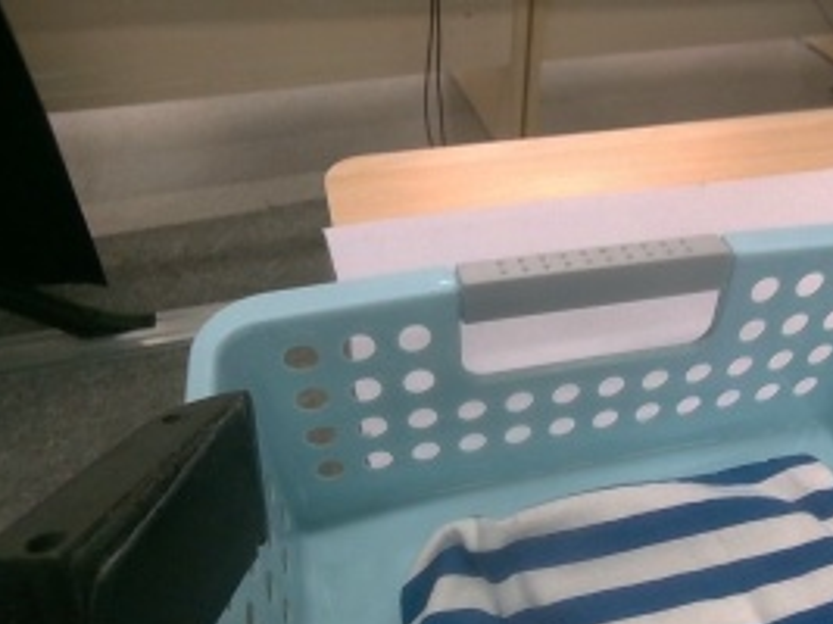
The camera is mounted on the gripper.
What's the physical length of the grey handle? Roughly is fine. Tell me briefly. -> Somewhere around 78 mm.
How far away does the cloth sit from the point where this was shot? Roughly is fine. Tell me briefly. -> Looks like 176 mm.
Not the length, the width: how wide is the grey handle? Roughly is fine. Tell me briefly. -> 16 mm wide.
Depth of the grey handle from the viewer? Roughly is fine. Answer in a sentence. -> It's 187 mm away.
